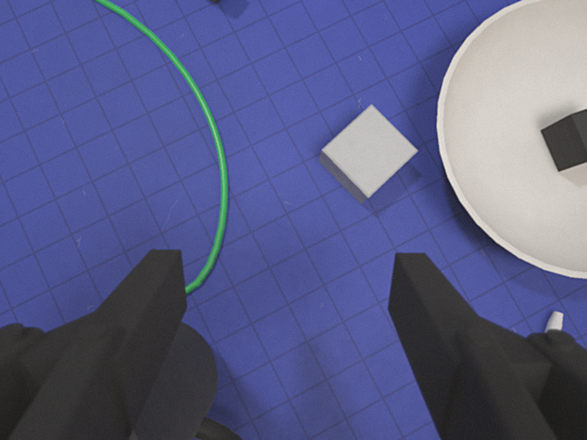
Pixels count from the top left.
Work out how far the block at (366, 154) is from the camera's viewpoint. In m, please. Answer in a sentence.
The range from the camera to the block at (366, 154) is 0.202 m.
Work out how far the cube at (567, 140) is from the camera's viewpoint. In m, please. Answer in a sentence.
The range from the camera to the cube at (567, 140) is 0.208 m.
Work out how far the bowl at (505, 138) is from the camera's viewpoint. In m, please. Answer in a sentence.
The range from the camera to the bowl at (505, 138) is 0.225 m.
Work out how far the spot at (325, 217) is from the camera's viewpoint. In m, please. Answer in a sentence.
The range from the camera to the spot at (325, 217) is 0.223 m.
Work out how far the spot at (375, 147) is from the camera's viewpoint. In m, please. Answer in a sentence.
The range from the camera to the spot at (375, 147) is 0.203 m.
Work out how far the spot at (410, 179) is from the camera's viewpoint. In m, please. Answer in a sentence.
The range from the camera to the spot at (410, 179) is 0.226 m.
